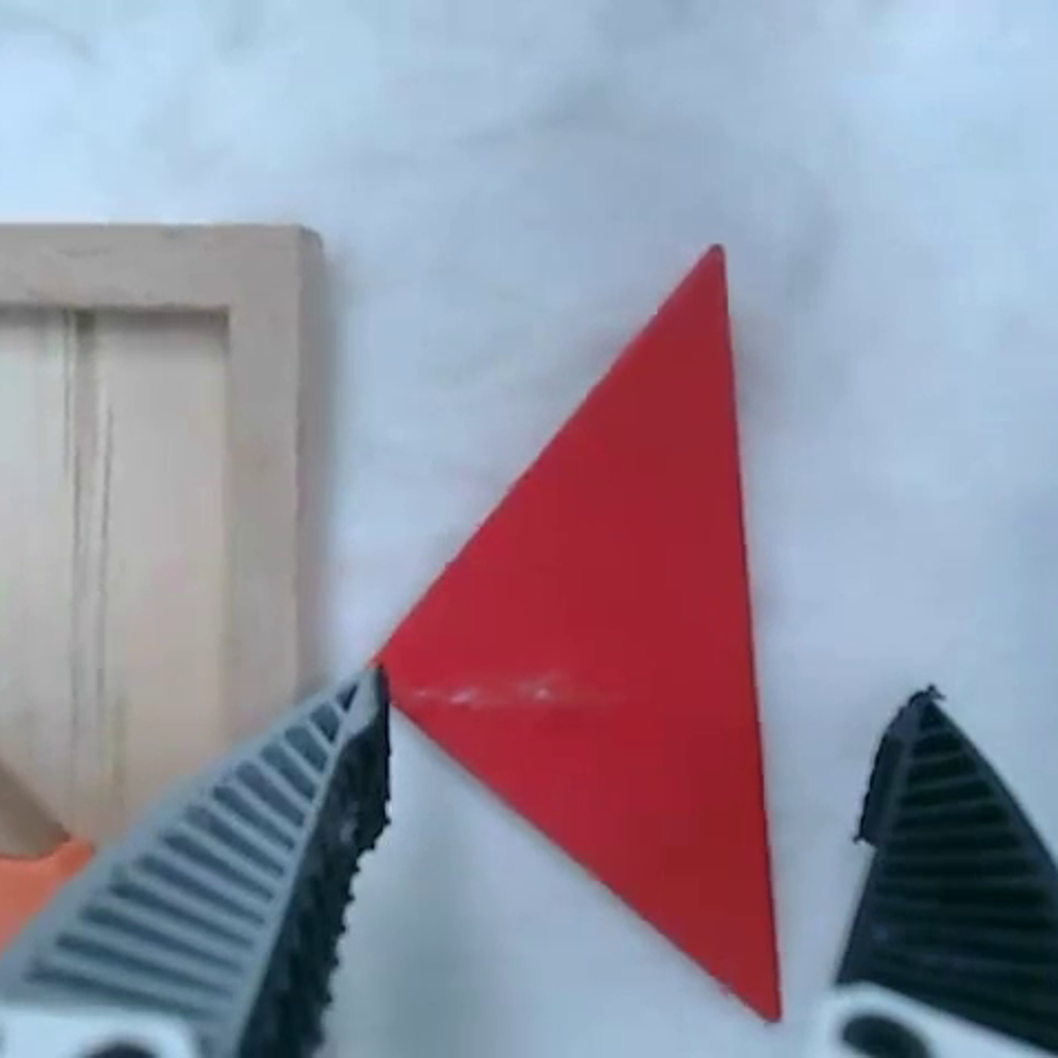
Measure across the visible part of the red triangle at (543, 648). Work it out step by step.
Real span ≈ 4.5 cm
Opposite edges: (382, 661), (748, 633)
Span in the image = √((748 − 382)² + (661 − 633)²) = 367 px
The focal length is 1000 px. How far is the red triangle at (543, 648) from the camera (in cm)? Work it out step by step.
Depth = focal length × real span / span in the image = 1000 × 4.5 / 367 = 12.3 cm
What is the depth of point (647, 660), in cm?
12.1
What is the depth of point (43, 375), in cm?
13.8
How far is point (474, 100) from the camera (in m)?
0.12
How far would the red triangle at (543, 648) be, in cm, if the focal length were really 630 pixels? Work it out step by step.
Depth = focal length × real span / span in the image = 630 × 4.5 / 367 = 7.7 cm
